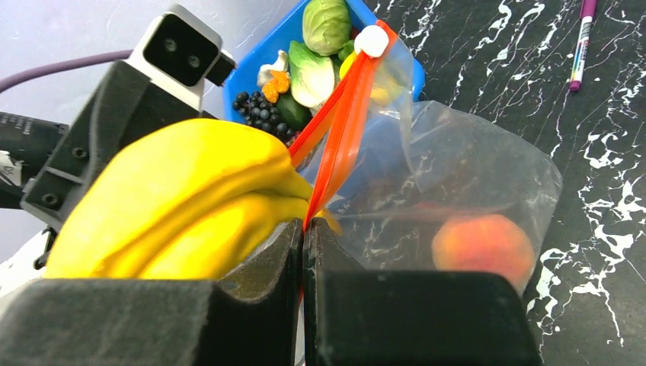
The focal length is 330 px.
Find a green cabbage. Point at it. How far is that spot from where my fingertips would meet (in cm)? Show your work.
Where the fingertips would meet: pixel (304, 224), depth ≈ 14.9 cm
Green cabbage: pixel (326, 15), depth ≈ 52.4 cm
Ahead = object depth − fingertip depth = 52.4 − 14.9 = 37.5 cm
Right of the fingertips ≈ 1.3 cm
Down from the fingertips ≈ -28.9 cm
Straight-line distance = √(ahead² + right² + down²) = √(37.5² + 1.3² + (-28.9)²) = 47.4 cm
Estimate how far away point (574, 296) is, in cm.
29.8
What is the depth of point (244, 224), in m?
0.127
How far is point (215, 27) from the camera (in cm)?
64.2
